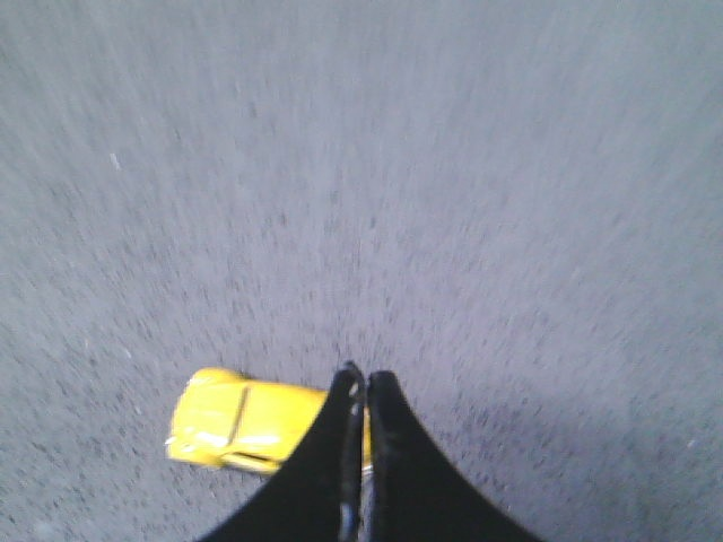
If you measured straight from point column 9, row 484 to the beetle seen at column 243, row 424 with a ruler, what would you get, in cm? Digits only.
12.6

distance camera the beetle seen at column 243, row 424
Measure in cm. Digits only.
26.8

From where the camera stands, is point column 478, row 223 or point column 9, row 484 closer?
point column 9, row 484

